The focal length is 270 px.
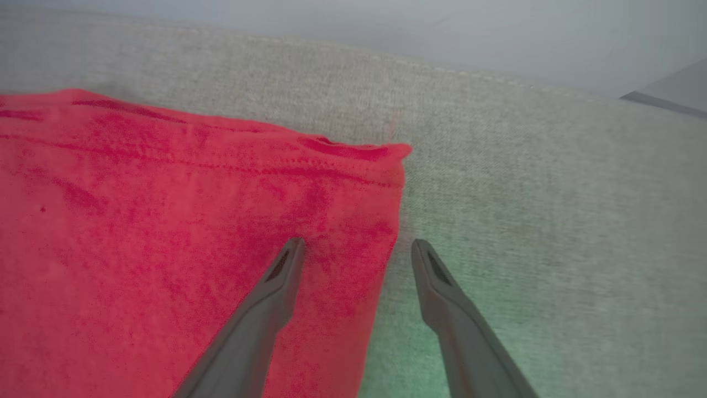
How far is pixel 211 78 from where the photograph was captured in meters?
0.145

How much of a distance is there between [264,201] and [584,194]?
0.160 meters

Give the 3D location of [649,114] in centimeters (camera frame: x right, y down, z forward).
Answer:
(17.6, -6.2, 15.5)

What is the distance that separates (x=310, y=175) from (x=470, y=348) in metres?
0.093

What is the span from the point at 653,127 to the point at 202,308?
25.8 centimetres

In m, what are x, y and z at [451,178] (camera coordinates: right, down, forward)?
(0.048, -0.021, 0.137)

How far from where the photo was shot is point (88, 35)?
0.494 feet

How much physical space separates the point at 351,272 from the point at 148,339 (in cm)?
8.6

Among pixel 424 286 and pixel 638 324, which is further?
pixel 638 324

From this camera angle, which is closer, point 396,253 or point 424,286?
point 424,286

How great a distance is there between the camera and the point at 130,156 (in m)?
0.126

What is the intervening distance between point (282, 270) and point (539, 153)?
0.142 m

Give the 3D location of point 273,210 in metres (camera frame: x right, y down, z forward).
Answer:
(-0.037, -0.004, 0.124)

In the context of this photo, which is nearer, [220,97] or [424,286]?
[424,286]

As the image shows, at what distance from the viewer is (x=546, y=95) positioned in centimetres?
15.2

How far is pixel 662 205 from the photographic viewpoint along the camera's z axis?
0.140 m

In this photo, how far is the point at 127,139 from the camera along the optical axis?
12.5cm

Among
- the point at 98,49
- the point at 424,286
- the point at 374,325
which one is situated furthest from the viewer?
the point at 98,49

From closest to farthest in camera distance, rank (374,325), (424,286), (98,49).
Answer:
(424,286), (374,325), (98,49)

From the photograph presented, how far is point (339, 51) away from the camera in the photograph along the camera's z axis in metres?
0.151

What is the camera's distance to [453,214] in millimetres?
133

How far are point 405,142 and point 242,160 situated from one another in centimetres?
8.1

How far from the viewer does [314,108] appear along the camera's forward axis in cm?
14.3
